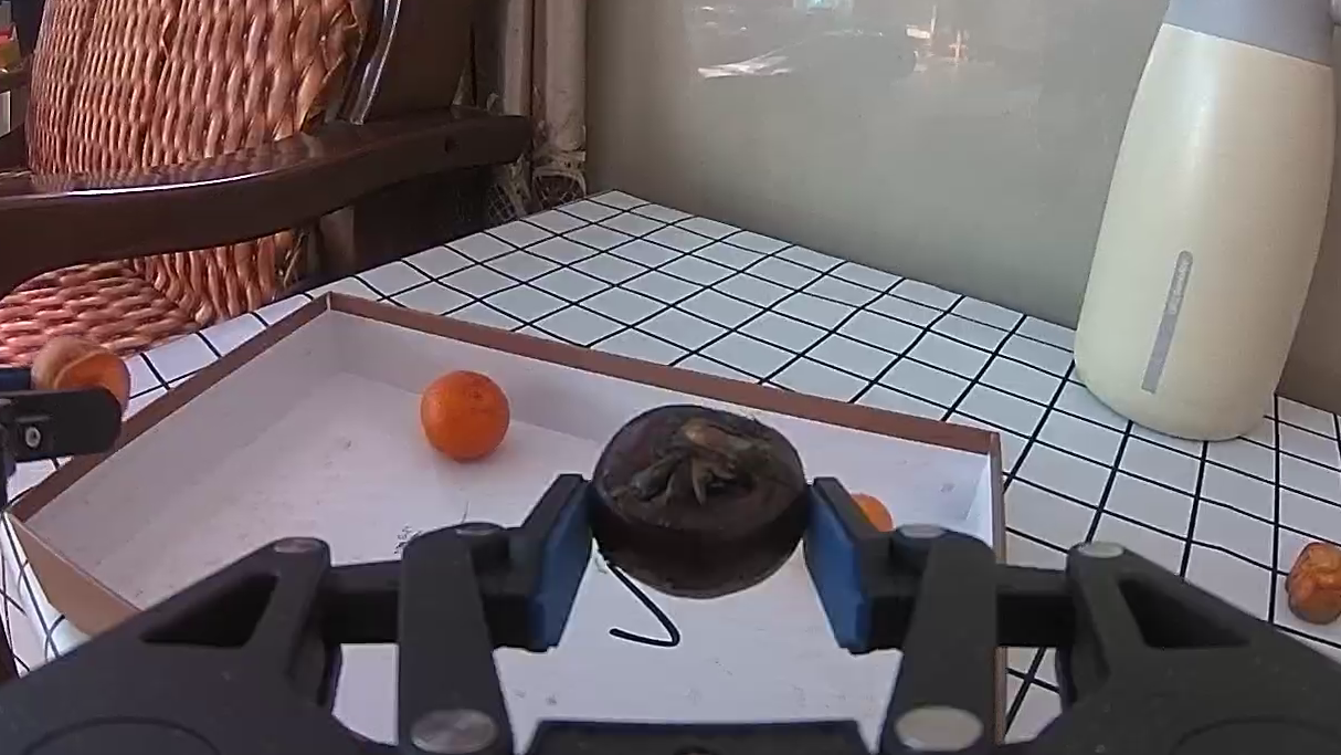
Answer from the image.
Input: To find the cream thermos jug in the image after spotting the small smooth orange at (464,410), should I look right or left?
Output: right
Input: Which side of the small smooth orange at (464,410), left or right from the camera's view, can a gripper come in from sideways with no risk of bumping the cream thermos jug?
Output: left
